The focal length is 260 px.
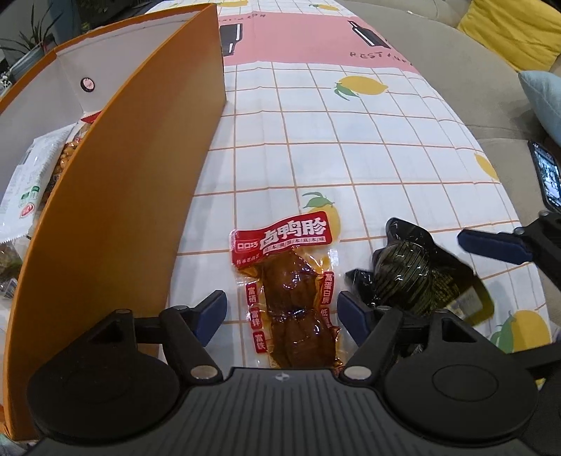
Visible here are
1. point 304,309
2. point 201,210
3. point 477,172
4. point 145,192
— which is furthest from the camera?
point 477,172

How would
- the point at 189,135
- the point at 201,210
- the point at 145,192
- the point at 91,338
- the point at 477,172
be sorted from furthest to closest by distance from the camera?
1. the point at 477,172
2. the point at 201,210
3. the point at 189,135
4. the point at 145,192
5. the point at 91,338

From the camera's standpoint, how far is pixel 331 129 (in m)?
0.239

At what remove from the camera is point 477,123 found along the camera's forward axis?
0.972ft

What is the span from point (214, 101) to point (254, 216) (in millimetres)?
119

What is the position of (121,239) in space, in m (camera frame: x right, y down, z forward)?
(-0.073, 0.002, 0.103)

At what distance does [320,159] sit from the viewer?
0.722 feet

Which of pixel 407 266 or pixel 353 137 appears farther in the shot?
pixel 353 137

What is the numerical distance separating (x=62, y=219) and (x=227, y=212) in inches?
5.28

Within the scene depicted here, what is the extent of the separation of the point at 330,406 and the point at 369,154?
222 millimetres

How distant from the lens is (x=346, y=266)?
17.7cm

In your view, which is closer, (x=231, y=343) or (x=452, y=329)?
(x=452, y=329)

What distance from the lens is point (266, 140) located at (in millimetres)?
228

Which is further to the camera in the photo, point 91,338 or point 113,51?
point 113,51

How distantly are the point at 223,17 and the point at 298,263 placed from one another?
22.38 inches

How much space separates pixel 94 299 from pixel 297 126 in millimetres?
223

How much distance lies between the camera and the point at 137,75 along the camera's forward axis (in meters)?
0.090

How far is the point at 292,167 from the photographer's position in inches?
8.45

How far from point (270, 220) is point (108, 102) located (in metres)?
0.135

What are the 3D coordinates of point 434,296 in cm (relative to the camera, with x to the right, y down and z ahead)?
(9.0, 3.6, 13.3)

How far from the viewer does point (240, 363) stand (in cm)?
14.6

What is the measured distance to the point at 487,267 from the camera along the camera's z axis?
179mm

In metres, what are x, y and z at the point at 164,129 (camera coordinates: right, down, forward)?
(-0.067, -0.060, 0.130)
